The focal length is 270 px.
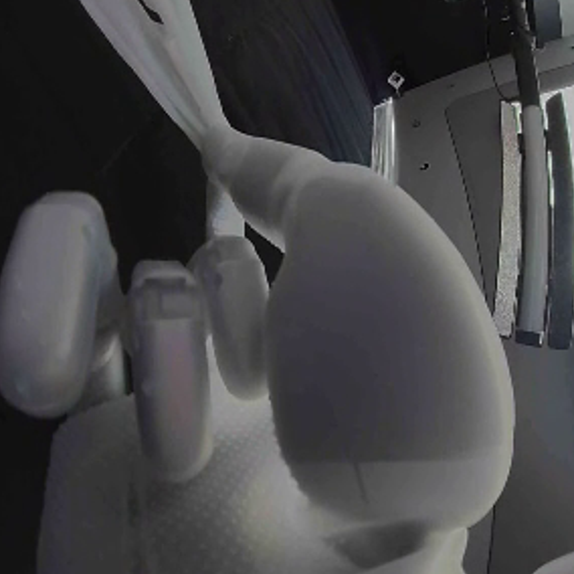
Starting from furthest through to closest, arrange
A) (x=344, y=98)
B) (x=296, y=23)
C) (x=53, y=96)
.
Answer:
(x=344, y=98), (x=296, y=23), (x=53, y=96)

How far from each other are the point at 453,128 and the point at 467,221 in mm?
806

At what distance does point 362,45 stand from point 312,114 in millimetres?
1455

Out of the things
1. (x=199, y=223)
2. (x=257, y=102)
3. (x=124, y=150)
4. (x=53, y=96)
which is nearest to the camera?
(x=53, y=96)

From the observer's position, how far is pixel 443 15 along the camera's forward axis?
1.721 meters

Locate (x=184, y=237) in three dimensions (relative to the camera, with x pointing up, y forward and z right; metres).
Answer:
(0.098, 0.665, -0.263)

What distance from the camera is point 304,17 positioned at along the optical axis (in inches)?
53.02

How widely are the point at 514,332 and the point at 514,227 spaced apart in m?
0.140

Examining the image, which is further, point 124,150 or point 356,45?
point 356,45

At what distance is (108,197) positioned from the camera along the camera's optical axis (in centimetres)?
49.6

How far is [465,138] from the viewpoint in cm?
172.4

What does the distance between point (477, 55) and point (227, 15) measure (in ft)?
8.286

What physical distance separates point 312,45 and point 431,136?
3.928 ft

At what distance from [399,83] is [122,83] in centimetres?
263.4

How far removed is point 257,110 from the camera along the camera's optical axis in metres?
0.957

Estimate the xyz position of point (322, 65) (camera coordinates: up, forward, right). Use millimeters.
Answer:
(1127, 1497, 242)

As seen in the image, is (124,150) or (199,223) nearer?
(124,150)

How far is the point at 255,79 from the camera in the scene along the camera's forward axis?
95.1 cm

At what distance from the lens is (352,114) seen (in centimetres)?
187.9

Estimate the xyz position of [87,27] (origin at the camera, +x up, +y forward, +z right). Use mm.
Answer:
(468, 402, -466)

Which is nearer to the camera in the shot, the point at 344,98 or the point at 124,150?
the point at 124,150

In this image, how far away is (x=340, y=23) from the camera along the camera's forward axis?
1968 millimetres

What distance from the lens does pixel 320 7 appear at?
1596mm
